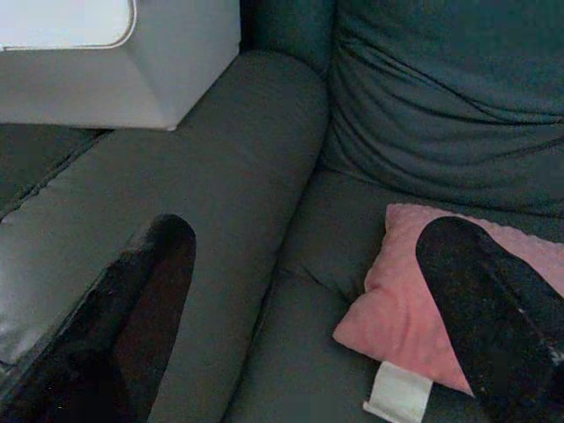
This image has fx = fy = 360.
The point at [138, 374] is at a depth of 6.7 centimetres.
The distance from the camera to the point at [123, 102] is 37.4 centimetres.
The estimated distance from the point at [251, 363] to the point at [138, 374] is 31.0 centimetres.
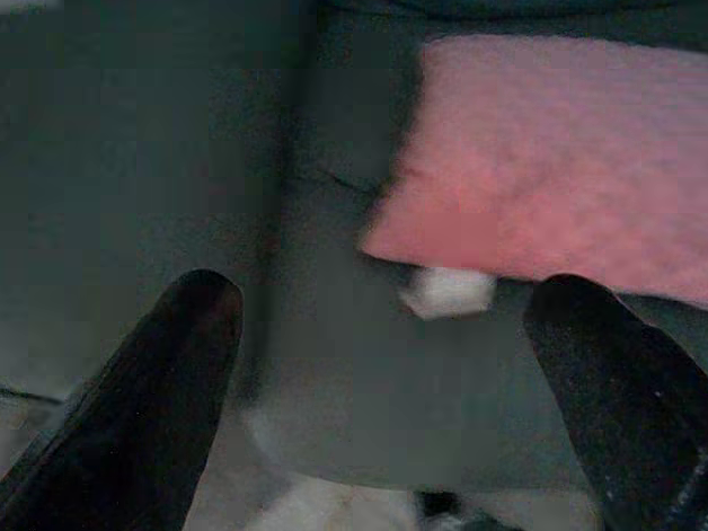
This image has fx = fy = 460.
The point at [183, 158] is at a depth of 31.0 centimetres.
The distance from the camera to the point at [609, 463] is 7.3 centimetres.
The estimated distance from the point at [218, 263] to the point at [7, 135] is 14.9 centimetres.
